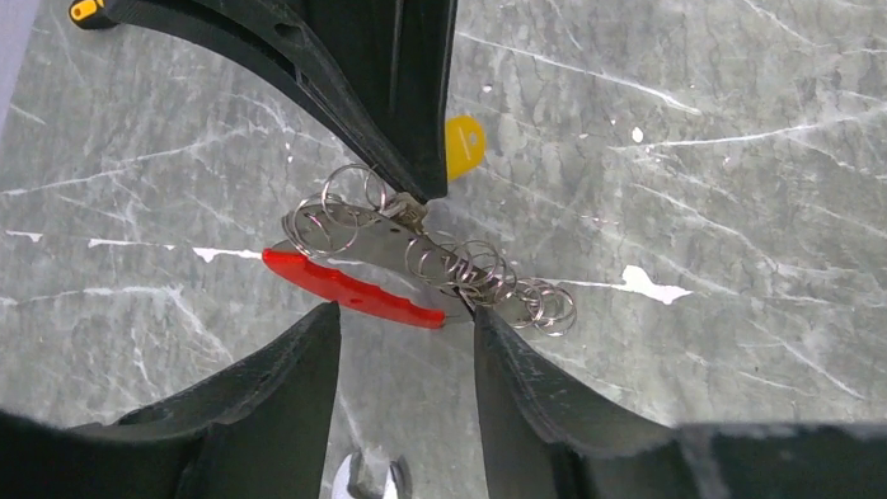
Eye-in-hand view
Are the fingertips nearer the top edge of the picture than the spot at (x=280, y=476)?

yes

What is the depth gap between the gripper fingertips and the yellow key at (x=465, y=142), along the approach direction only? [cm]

9.4 cm

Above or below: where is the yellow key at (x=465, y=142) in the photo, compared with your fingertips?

above

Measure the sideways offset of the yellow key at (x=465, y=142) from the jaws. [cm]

right by 2.0 cm

